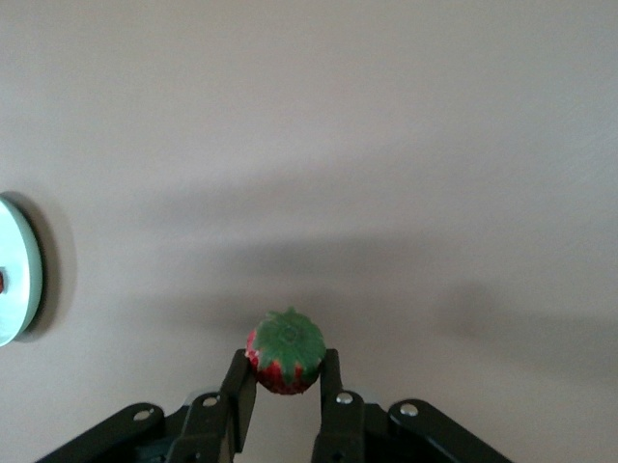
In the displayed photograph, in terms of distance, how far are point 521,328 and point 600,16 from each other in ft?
0.630

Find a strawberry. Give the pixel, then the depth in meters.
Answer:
[283,352], 0.142 meters

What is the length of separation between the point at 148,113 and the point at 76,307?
0.779 feet

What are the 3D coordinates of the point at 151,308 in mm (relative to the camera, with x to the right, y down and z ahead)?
(-161, 76, 375)

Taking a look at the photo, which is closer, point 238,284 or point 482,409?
point 482,409

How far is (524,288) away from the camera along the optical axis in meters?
0.240

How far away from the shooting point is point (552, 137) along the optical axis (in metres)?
0.228

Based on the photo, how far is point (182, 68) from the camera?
1.110 ft

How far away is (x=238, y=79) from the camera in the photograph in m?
0.315

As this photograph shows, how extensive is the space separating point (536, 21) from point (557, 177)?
97mm

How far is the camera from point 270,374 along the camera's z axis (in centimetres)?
14.1

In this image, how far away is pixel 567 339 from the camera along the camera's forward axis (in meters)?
0.232

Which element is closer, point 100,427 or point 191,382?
point 100,427

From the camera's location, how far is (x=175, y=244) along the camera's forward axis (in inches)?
14.01

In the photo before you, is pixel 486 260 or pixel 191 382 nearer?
pixel 486 260

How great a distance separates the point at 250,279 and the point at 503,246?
0.198 metres

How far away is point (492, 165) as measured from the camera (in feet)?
0.797

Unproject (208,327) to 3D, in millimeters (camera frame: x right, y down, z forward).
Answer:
(-96, 88, 347)
